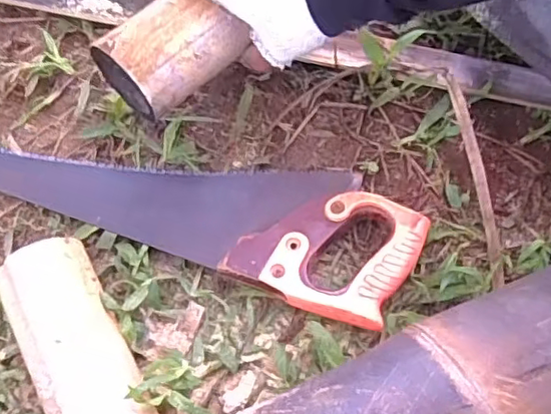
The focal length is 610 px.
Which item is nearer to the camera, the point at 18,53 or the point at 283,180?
the point at 283,180

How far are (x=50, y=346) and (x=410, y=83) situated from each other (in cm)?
37.5

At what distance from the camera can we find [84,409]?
0.44 meters

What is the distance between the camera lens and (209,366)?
49.3cm

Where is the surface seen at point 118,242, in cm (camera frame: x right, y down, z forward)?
(-13.5, 3.0, 53.2)

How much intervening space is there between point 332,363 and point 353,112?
23.0 centimetres

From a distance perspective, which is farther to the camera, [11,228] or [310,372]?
[11,228]

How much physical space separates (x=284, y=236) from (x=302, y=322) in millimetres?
73

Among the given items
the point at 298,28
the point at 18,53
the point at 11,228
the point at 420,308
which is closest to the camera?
the point at 298,28

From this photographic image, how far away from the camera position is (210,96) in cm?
57.6

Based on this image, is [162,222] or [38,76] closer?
[162,222]

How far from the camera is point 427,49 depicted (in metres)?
0.56

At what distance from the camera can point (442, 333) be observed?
388mm

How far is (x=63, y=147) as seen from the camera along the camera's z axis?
579 mm

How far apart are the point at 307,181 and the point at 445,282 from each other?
0.482ft

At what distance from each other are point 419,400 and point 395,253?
15.6 cm

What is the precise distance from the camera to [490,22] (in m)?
0.52

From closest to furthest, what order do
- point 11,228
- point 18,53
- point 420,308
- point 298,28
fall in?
point 298,28 → point 420,308 → point 11,228 → point 18,53

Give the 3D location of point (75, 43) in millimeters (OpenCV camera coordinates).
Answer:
(-195, -160, 607)

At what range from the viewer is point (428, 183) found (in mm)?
541

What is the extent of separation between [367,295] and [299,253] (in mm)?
65

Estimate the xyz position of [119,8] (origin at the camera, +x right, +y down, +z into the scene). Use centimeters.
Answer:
(-15.2, -19.4, 60.5)

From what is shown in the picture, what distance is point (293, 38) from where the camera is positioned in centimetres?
45.9
